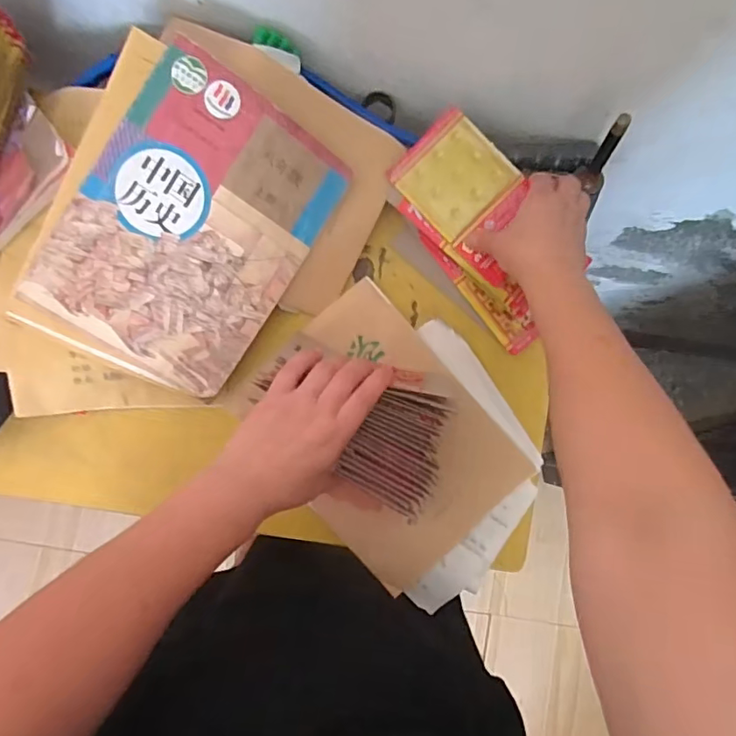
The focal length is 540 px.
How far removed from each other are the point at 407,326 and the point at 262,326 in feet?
0.465

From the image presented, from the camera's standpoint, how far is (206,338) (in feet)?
1.643

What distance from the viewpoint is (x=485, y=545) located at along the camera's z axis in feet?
1.756

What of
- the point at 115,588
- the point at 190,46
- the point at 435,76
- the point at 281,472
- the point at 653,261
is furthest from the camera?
the point at 653,261

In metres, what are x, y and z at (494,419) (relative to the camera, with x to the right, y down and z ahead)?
(0.128, 0.052, 0.538)

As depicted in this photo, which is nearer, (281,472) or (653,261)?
(281,472)

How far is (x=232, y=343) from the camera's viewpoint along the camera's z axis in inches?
19.86

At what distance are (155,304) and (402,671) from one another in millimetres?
388

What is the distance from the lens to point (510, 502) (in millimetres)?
537

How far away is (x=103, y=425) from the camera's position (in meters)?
0.539

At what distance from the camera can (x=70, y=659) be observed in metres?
0.263

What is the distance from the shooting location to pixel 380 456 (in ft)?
1.476

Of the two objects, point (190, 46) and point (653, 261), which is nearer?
point (190, 46)

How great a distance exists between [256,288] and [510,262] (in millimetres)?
227

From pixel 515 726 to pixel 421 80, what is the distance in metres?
0.563

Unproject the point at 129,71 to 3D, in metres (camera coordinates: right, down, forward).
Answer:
(-0.196, -0.244, 0.455)

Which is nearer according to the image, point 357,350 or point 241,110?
point 241,110

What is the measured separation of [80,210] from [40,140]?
0.073 metres

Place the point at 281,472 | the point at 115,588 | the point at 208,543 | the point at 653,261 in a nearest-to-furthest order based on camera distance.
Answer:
the point at 115,588 < the point at 208,543 < the point at 281,472 < the point at 653,261

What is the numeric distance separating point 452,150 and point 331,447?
1.010 ft

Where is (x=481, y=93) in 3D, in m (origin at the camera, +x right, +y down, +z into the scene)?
(0.109, -0.262, 0.509)

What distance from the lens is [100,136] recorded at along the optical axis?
462mm

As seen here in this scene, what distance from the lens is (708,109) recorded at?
0.517 m
